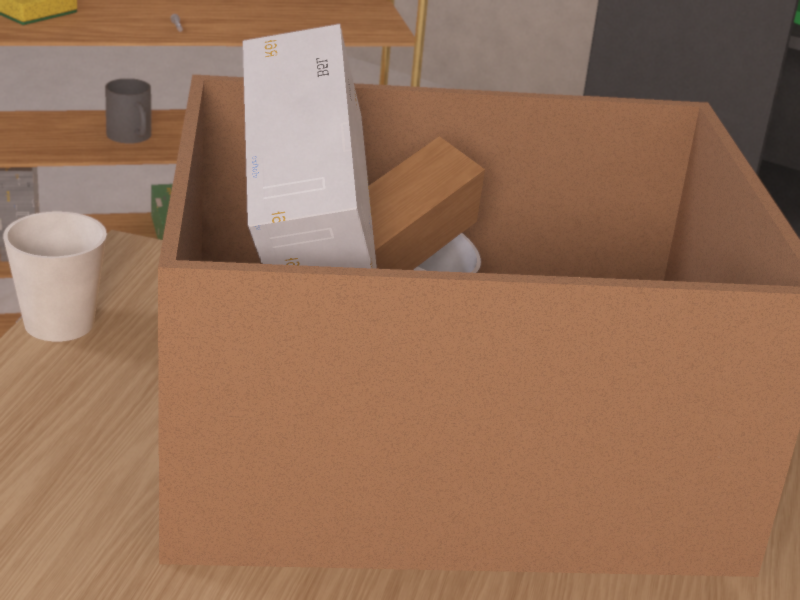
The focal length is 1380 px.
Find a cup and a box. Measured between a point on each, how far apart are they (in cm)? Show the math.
Cup: pixel (56, 280), depth: about 107.5 cm
Box: pixel (305, 152), depth: about 86.6 cm
Offset across the image: about 22.2 cm
Depth offset = 107.5 - 86.6 = 20.9 cm
Straight-line distance = sqrt(offset across the image^2 + depth offset^2) = sqrt(22.2^2 + 20.9^2) = 30.5 cm
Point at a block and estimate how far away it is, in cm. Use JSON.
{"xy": [423, 204], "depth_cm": 96.0}
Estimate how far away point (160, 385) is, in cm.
82.6
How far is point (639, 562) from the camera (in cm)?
92.1
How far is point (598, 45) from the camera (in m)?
2.01
